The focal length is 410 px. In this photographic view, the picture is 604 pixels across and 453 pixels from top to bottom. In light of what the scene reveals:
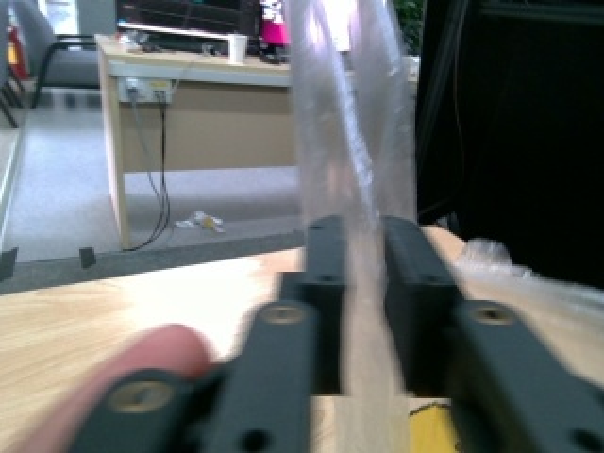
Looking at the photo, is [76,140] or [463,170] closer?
[463,170]

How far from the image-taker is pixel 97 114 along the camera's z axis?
10.463 ft

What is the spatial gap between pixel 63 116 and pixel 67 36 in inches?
25.79

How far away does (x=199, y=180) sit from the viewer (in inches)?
93.90

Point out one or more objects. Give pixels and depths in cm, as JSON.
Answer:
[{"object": "wooden table", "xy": [38, 331], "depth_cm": 39.5}]

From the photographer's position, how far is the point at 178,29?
1752 millimetres

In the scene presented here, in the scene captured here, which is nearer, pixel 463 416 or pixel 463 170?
pixel 463 416

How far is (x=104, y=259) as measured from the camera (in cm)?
162.3

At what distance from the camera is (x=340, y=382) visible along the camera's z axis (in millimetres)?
84

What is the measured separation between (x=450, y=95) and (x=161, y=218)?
4.376 ft

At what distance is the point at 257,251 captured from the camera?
1.805m

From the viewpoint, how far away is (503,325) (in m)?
0.066

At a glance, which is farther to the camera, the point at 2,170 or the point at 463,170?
the point at 2,170

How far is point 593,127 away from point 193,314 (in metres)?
1.131

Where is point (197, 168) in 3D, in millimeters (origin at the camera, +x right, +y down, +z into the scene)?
(-412, -228, 1649)

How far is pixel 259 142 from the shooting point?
171.9cm

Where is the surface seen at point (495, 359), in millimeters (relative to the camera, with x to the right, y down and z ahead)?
(29, 20, 59)

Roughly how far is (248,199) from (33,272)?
3.451 feet
